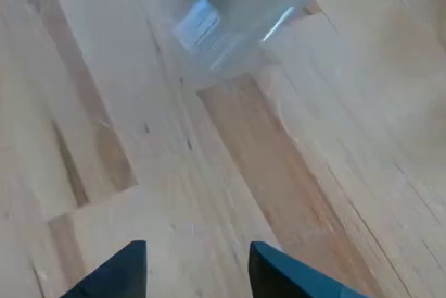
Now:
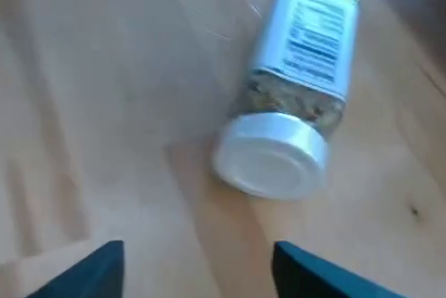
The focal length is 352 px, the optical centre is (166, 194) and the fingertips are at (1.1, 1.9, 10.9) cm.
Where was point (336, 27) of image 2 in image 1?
out of view
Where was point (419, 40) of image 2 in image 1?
out of view
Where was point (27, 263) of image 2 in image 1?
[80, 216]
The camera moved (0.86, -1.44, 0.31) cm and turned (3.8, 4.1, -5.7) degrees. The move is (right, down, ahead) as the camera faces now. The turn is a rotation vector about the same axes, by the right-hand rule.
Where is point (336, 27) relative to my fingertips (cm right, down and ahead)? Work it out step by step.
Same point in image 1: out of view, so can't triangulate
Depth by eye ≈ 15.6 cm
Right of the camera = (x - centre x) × depth / focal length = (336 - 166) × 15.6 / 352 = 7.5 cm
Down from the camera = (y - centre y) × depth / focal length = (27 - 194) × 15.6 / 352 = -7.4 cm
From the fingertips = (right, down, depth) - fingertips = (7.5, -7.4, 15.6) - (1.1, 1.9, 10.9) = (6.4, -9.3, 4.7) cm
If I closed now, would that point be between the fingertips? no
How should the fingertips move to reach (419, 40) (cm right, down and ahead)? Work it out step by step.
Same point in image 1: out of view, so can't triangulate
Depth by eye ≈ 23.0 cm
Right of the camera ≈ 16.7 cm
Down from the camera ≈ -10.2 cm
From the fingertips = (right, down, depth) - fingertips = (16.7, -10.2, 23.0) - (1.1, 1.9, 10.9) = (15.6, -12.1, 12.1) cm
If I closed now, would that point be between the fingertips? no
